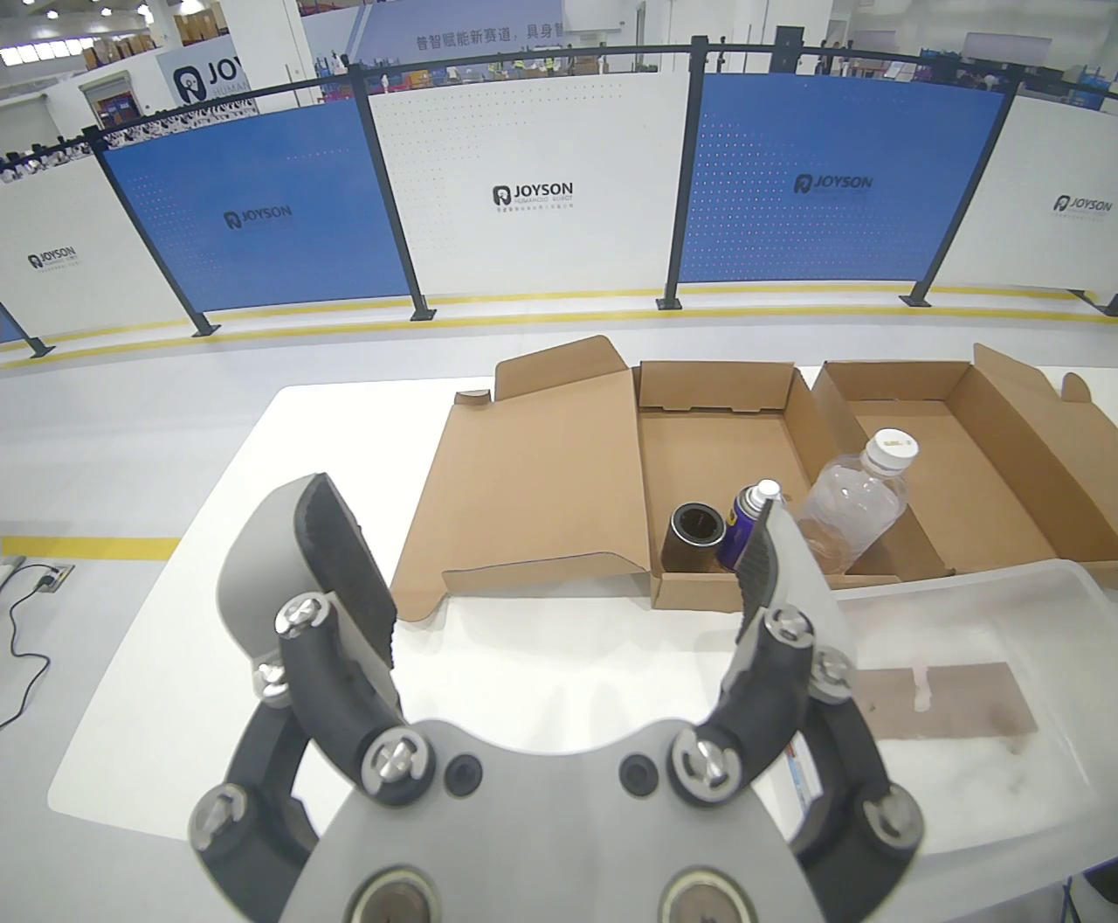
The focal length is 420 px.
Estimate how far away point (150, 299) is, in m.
2.556
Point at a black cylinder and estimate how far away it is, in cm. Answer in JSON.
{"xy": [696, 527], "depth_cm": 40.6}
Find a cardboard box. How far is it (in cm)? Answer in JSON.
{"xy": [1011, 479], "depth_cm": 47.3}
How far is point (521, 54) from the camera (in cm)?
171.3
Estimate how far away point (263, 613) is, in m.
0.087
